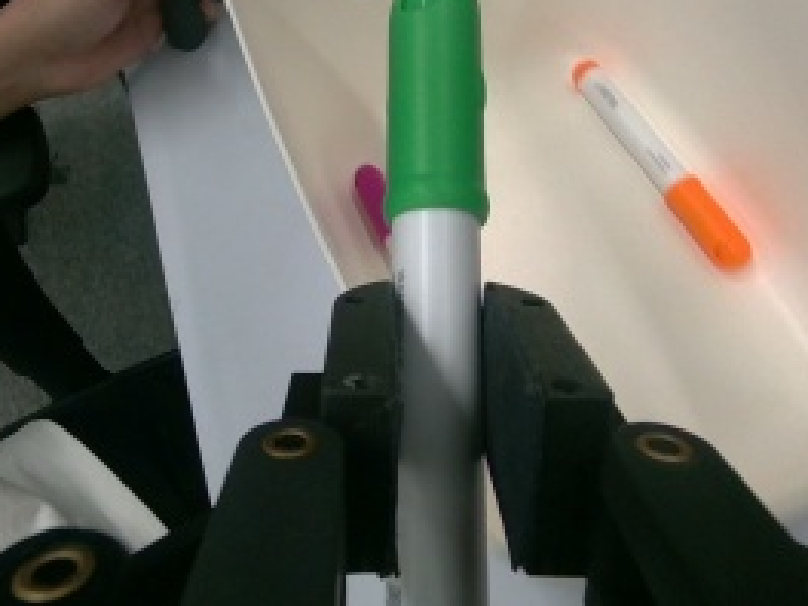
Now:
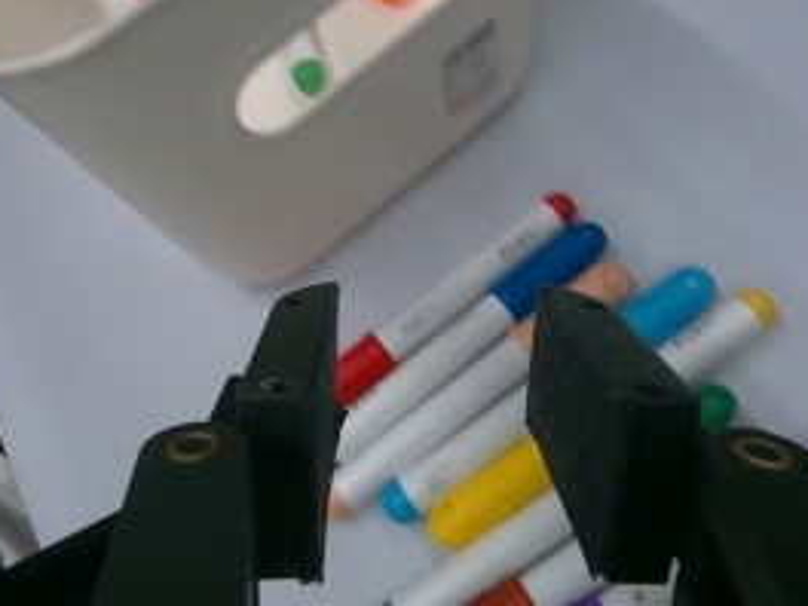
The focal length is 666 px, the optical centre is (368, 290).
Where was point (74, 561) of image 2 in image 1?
on the gripper
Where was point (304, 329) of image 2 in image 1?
on the gripper
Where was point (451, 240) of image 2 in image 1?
hidden
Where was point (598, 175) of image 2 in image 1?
out of view
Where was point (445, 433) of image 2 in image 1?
out of view
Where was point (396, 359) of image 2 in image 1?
out of view
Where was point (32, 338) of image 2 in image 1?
hidden
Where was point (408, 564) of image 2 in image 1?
out of view
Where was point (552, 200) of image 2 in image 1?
out of view
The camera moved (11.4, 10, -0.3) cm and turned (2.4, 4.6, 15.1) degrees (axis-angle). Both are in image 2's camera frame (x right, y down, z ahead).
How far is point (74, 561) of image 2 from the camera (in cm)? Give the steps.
Match in image 1: it moves with the camera, so can't triangulate
Depth ≈ 6.3 cm
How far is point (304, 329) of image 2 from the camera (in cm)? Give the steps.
Match in image 1: it moves with the camera, so can't triangulate
Depth ≈ 8.9 cm
